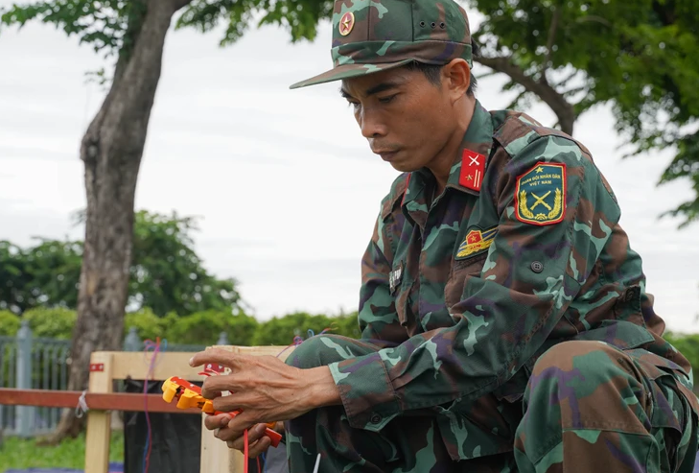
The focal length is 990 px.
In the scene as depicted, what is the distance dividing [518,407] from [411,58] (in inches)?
31.2

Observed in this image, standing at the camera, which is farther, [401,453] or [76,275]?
[76,275]

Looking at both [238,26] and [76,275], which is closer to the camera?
[238,26]

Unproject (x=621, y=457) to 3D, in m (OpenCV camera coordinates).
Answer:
(0.45, 0.36, 1.62)

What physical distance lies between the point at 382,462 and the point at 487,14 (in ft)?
42.7

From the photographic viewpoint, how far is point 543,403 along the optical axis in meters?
1.71

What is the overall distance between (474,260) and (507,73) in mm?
11684

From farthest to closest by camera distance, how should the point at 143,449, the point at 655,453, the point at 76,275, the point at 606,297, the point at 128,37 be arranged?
the point at 76,275 → the point at 128,37 → the point at 143,449 → the point at 606,297 → the point at 655,453

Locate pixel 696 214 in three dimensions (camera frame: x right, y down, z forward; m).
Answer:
(6.62, -0.42, 18.67)

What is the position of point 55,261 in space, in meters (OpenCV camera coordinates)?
(-7.60, 0.65, 25.86)

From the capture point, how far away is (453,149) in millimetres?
2313

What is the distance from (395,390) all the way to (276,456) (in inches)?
63.0

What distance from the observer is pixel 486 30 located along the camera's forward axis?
48.1 feet

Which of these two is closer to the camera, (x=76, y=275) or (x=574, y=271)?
(x=574, y=271)

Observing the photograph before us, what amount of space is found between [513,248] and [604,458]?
504mm

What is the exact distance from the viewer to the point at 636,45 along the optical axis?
1519 centimetres

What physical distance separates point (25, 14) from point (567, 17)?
25.0ft

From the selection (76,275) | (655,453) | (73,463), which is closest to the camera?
(655,453)

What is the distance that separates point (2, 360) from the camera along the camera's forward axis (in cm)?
1265

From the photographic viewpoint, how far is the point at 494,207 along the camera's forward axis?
7.23 ft

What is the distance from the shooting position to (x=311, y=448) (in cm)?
218

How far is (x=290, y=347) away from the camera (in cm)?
316

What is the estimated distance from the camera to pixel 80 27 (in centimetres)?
1015
